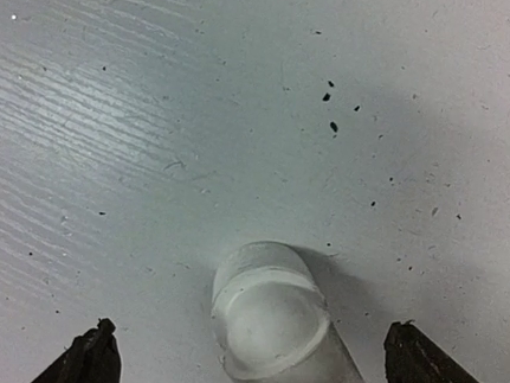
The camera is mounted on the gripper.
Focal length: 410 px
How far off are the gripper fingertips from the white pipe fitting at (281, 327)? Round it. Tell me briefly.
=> Roughly 1 centimetre.
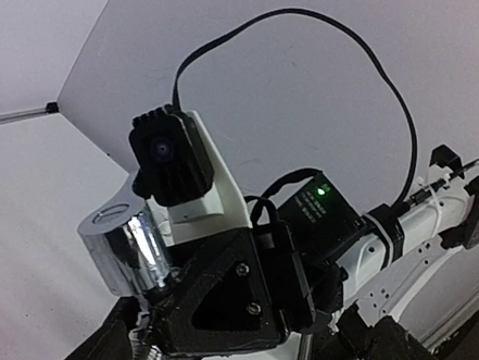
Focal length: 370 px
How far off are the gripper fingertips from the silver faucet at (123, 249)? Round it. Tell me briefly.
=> Roughly 6 centimetres.
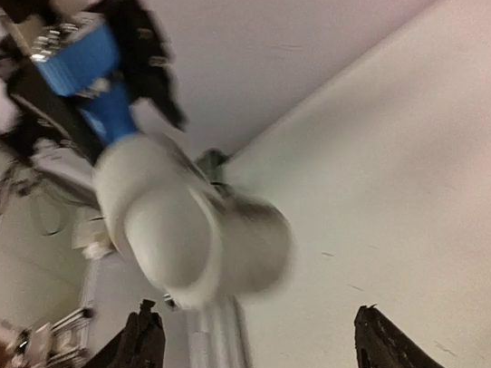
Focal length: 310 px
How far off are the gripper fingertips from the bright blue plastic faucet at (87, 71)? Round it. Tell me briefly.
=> Roughly 13 centimetres.
